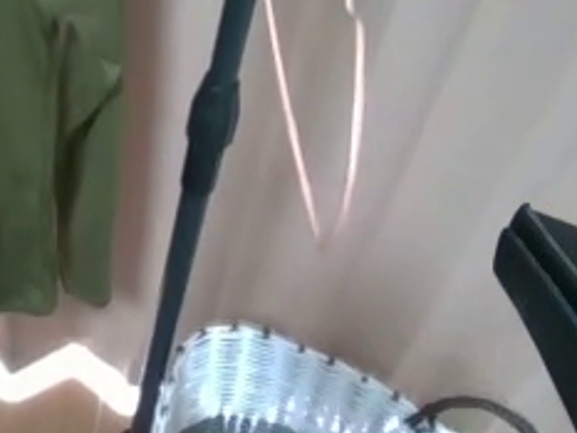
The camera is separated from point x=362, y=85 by 0.914 metres.
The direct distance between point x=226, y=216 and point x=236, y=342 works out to 0.206 metres.
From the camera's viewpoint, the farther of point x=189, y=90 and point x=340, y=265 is point x=340, y=265.
